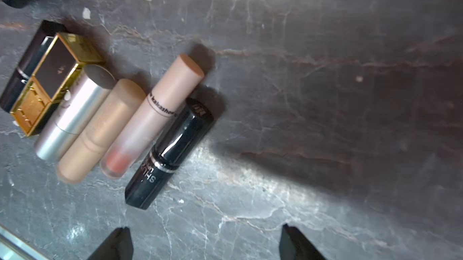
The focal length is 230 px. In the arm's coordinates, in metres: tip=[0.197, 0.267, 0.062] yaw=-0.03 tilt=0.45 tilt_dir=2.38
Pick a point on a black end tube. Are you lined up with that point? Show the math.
Black end tube: at (171, 153)
Where the gripper would land: (232, 184)
Gap right in the picture ≈ -0.033 m
Gap up in the picture ≈ 0.022 m
Picture right, in the arm's axes = (cos(yaw), sin(yaw)) = (cos(-0.03), sin(-0.03)) = (1.000, -0.030)
Picture up, in the arm's axes = (-sin(yaw), cos(yaw)) = (0.030, 1.000)
Move = gap right · picture right + gap up · picture up = -0.033 · (1.000, -0.030) + 0.022 · (0.030, 1.000) = (-0.032, 0.023) m
Goal = tip + move = (0.197, 0.267) + (-0.032, 0.023) = (0.165, 0.290) m
Length of the move = √((-0.032)² + 0.023²) = 0.039 m
Lined up (within 0.02 m)? 0.039 ≥ 0.02, so no
